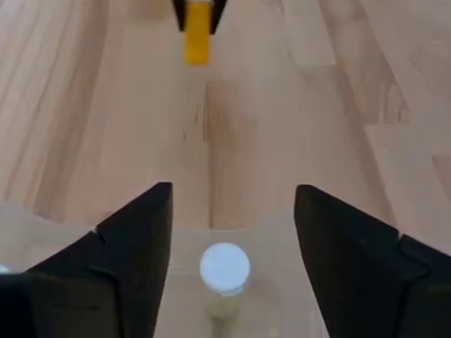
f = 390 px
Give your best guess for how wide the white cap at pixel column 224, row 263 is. 2.5 centimeters.
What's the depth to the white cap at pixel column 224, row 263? 19.7 centimeters.
